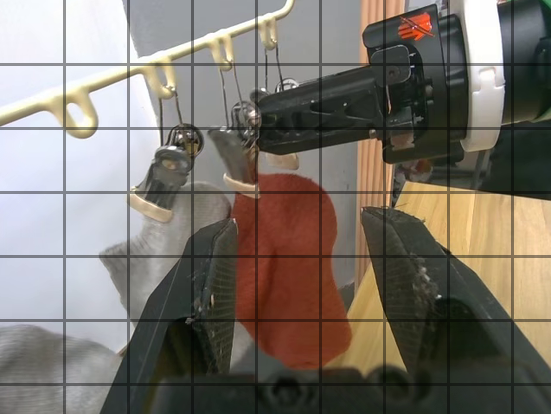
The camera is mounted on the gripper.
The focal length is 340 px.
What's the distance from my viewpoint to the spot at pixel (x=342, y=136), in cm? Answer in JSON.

{"answer_cm": 14.8}

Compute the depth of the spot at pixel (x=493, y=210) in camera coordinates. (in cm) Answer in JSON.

{"answer_cm": 45.1}

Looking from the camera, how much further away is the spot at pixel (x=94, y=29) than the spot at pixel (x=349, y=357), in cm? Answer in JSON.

{"answer_cm": 38.0}

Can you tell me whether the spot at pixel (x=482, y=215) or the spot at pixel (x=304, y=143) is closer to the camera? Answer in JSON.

{"answer": "spot at pixel (x=304, y=143)"}

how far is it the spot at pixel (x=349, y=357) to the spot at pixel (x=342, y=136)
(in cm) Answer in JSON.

{"answer_cm": 22.3}

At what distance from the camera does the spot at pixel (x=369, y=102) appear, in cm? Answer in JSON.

{"answer_cm": 13.6}

